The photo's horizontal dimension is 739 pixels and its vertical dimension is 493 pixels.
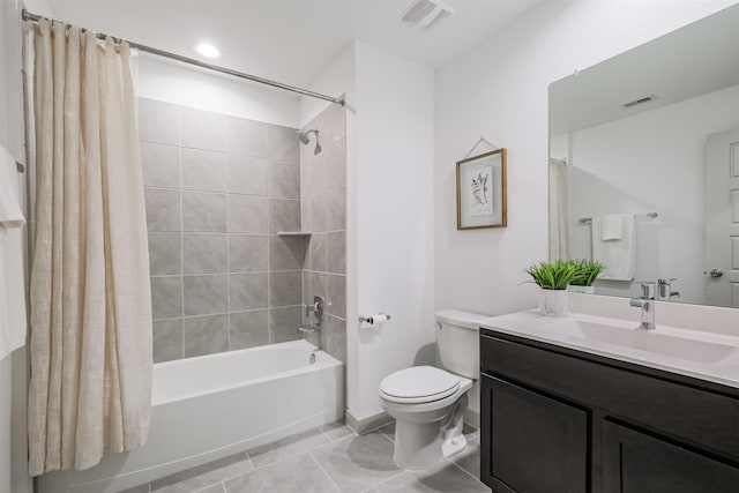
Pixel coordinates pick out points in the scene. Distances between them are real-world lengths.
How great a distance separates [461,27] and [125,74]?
1.86 meters

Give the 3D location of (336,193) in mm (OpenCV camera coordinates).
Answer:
(-234, -378, 2307)

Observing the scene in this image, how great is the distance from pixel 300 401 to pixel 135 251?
1.33m

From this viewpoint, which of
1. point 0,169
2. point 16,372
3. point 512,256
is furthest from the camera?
point 512,256

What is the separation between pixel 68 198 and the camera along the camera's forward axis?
1.44 m

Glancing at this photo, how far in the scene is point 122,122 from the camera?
1.59 m

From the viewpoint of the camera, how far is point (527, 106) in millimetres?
1854

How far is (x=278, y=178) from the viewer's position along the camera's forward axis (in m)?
2.80

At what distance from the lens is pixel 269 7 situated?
1.79 meters

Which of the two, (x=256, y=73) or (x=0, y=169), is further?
(x=256, y=73)

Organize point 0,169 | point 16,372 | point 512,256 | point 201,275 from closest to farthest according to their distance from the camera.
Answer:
point 0,169
point 16,372
point 512,256
point 201,275

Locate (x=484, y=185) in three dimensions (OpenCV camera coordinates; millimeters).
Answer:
(734, -391, 2068)

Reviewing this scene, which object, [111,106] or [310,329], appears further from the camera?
[310,329]

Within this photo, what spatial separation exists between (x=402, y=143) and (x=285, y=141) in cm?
112

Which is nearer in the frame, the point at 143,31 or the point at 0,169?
the point at 0,169

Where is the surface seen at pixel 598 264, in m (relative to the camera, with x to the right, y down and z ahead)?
(1.12, 0.09, 1.58)

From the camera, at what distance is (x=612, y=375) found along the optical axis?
1061mm

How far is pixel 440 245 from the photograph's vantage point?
2418mm

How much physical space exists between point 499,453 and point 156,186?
2659 millimetres

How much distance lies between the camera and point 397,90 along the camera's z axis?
2.27m

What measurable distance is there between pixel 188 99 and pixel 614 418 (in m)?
3.06

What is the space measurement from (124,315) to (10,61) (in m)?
1.13

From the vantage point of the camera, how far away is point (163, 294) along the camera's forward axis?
7.73 feet
